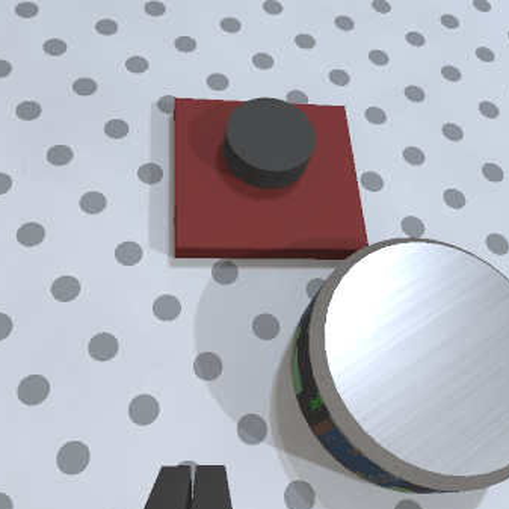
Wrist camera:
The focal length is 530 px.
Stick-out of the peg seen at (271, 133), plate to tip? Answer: 1.3 cm
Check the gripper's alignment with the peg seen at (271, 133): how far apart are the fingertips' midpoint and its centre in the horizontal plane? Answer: 13.7 cm
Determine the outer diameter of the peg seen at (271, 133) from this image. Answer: 3.7 cm
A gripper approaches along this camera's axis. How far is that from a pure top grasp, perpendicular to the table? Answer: 28 deg
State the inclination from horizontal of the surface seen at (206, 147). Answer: 0 deg
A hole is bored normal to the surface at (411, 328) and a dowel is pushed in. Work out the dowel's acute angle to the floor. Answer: 90 deg
